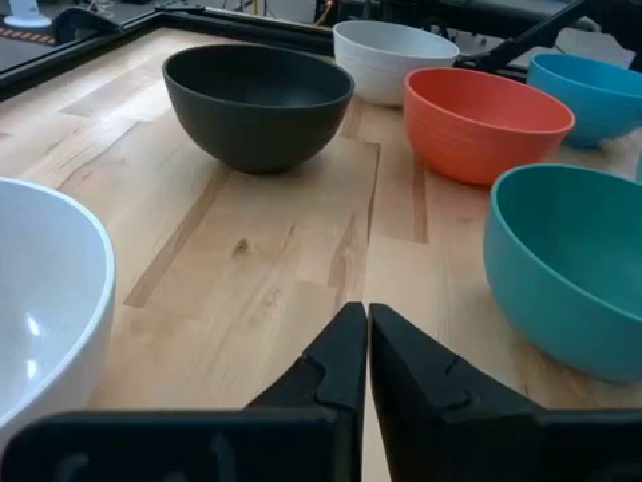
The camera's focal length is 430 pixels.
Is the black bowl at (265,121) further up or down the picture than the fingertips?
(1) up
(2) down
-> (1) up
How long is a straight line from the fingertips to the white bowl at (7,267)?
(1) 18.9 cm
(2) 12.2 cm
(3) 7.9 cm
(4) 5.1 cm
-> (1) 18.9 cm
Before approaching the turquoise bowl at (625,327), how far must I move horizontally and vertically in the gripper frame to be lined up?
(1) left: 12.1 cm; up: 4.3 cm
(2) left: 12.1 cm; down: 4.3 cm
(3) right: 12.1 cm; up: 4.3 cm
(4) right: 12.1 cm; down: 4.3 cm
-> (4) right: 12.1 cm; down: 4.3 cm
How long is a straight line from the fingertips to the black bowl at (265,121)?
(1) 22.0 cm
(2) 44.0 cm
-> (1) 22.0 cm
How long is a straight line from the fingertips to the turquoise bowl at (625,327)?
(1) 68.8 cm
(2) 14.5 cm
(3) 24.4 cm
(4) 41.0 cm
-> (2) 14.5 cm
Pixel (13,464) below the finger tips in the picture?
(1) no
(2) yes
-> (2) yes
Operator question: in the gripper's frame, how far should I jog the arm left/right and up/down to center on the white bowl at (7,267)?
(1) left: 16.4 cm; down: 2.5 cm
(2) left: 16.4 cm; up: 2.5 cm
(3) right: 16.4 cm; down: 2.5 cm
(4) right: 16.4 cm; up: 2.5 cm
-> (1) left: 16.4 cm; down: 2.5 cm
